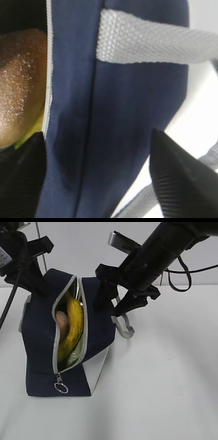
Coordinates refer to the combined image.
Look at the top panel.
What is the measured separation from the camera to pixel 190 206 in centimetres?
7.6

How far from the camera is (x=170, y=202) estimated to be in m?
0.096

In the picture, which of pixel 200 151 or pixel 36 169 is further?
pixel 200 151

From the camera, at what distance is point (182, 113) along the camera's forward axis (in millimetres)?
258

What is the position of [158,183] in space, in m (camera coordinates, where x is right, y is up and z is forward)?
(0.023, -0.035, 0.109)

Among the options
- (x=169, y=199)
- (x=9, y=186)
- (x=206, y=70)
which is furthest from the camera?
(x=206, y=70)

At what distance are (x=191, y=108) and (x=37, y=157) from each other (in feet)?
0.637

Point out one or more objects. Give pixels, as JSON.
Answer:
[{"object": "bread", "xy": [7, 86]}]

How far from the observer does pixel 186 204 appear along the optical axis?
0.258 feet

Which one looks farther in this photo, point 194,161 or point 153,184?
point 153,184

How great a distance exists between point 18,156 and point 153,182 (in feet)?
0.221

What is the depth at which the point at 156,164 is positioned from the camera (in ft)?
0.363

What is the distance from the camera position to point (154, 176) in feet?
0.377

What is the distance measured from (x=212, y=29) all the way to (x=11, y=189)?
235mm

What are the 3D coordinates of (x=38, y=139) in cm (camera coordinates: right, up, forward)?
(-3.4, -1.5, 10.7)

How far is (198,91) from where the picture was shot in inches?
9.63

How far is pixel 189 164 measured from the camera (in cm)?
8.8
